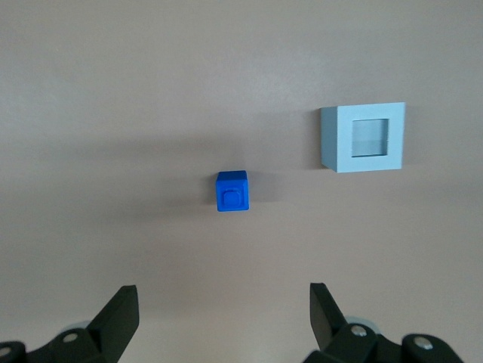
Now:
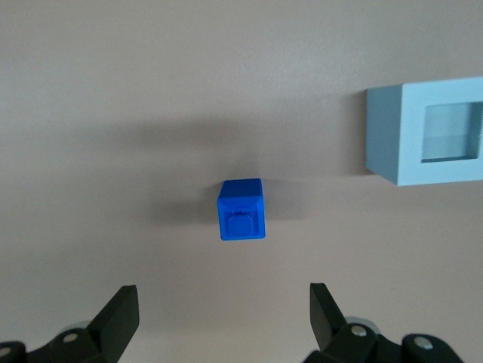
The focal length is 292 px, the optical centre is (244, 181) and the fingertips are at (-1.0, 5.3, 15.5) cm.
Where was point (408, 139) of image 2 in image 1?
[342, 142]
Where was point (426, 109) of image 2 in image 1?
[353, 122]
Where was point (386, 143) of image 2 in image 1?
[330, 145]
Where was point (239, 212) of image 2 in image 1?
[231, 190]
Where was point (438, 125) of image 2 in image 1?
[362, 133]
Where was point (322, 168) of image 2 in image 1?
[291, 163]
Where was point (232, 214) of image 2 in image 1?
[225, 191]
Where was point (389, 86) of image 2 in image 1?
[331, 107]
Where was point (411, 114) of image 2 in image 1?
[344, 125]
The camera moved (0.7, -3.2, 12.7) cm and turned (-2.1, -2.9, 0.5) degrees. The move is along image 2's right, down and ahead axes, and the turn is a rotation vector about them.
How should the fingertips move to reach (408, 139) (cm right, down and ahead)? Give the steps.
Match in image 1: (342, 142)
Lens distortion: small
Corrected for the turn = (342, 142) rotated by (2.1, 2.9, -0.5) degrees = (359, 129)
Disparity in x = 359 - 408 = -49 px
Pixels from centre = 359 - 244 = 115 px
Depth = (focal length * move right - pixels from centre * move ahead) / disparity = (292 * 0.7 - 115 * 12.7) / (-49) = (204.4 - 1460.5) / (-49) = -1256.1 / (-49) = 25.6 cm
Right of the camera: about 14.5 cm
Down from the camera: about -3.8 cm
Offset = (right, down, depth) - fingertips = (14.5, -3.8, 25.6) - (-1.0, 5.3, 15.5) = (15.5, -9.1, 10.1) cm
Between the fingers? no
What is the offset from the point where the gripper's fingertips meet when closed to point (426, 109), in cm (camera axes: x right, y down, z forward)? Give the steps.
Match in image 1: (353, 122)
Lens distortion: small
Corrected for the turn = (353, 122) rotated by (2.1, 2.9, -0.5) degrees = (371, 108)
Disparity in x = 371 - 426 = -55 px
Pixels from centre = 371 - 244 = 127 px
Depth = (focal length * move right - pixels from centre * move ahead) / disparity = (292 * 0.7 - 127 * 12.7) / (-55) = (204.4 - 1612.9) / (-55) = -1408.5 / (-55) = 25.6 cm
Right of the camera: about 16.2 cm
Down from the camera: about -6.5 cm
Offset = (right, down, depth) - fingertips = (16.2, -6.5, 25.6) - (-1.0, 5.3, 15.5) = (17.2, -11.8, 10.1) cm
Between the fingers? no
